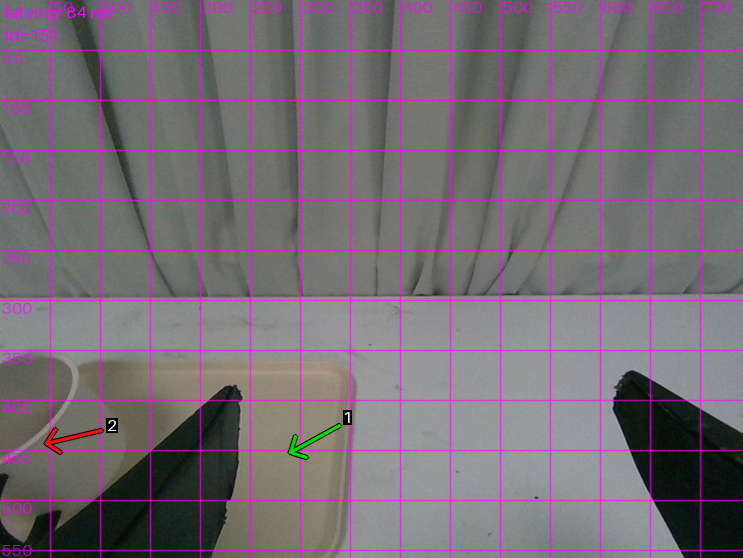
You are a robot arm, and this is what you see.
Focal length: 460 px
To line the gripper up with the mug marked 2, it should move 9 inches to the left and 7 inches down.
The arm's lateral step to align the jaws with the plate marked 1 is 3 inches to the left.
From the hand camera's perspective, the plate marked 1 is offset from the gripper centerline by 10 inches down.
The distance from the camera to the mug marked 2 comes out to 12 inches.
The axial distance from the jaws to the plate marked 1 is 8 inches.
